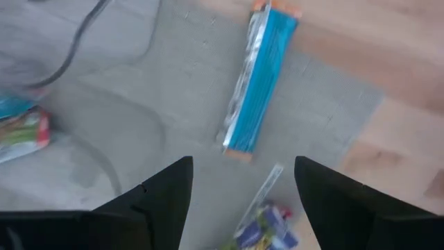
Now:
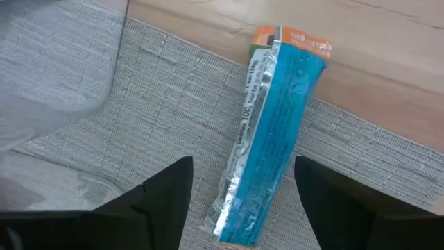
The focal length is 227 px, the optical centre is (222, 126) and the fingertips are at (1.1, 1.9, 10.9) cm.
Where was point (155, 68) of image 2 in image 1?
[183, 27]
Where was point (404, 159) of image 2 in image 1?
[347, 93]
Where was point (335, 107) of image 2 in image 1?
[304, 54]
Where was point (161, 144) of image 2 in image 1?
[187, 82]
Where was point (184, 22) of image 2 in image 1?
out of view
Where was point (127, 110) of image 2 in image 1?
[163, 58]
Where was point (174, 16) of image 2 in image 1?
out of view
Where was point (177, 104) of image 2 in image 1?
[199, 53]
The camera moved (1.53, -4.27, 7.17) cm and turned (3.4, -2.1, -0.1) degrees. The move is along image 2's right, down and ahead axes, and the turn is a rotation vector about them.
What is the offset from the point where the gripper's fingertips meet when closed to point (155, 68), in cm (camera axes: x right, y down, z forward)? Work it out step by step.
In image 1: (183, 27)
Lens distortion: small
Without the rotation = (183, 27) rotated by (-3.4, 2.1, 0.1) degrees = (192, 43)
Parallax in x = 192 - 155 = 37 px
Pixels from centre = 192 - 222 = -30 px
Depth = (focal length * move right - pixels from centre * move ahead) / parallax = (227 * 1.53 - (-30) * 7.17) / 37 = (347.31 - (-215.1)) / 37 = 562.41 / 37 = 15.2 cm
Right of the camera = (x - centre x) * depth / focal length = (155 - 222) * 15.2 / 227 = -4.5 cm
Down from the camera = (y - centre y) * depth / focal length = (68 - 126) * 15.2 / 227 = -3.9 cm
From the fingertips = (right, down, depth) - fingertips = (-4.5, -3.9, 15.2) - (1.1, 1.9, 10.9) = (-5.6, -5.8, 4.3) cm
If I closed now, would that point be between the fingertips? no
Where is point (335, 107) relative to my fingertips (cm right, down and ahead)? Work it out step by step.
In image 1: (304, 54)
Lens distortion: small
Without the rotation = (304, 54) rotated by (-3.4, 2.1, 0.1) degrees = (312, 68)
Parallax in y = 68 - 107 = -39 px
Pixels from centre = 68 - 126 = -58 px
Depth = (focal length * move down - pixels from centre * move ahead) / parallax = (227 * (-4.27) - (-58) * 7.17) / (-39) = (-969.29 - (-415.86)) / (-39) = -553.43 / (-39) = 14.2 cm
Right of the camera = (x - centre x) * depth / focal length = (335 - 222) * 14.2 / 227 = 7.1 cm
Down from the camera = (y - centre y) * depth / focal length = (107 - 126) * 14.2 / 227 = -1.2 cm
From the fingertips = (right, down, depth) - fingertips = (7.1, -1.2, 14.2) - (1.1, 1.9, 10.9) = (6.0, -3.1, 3.3) cm
If I closed now, would that point be between the fingertips? no
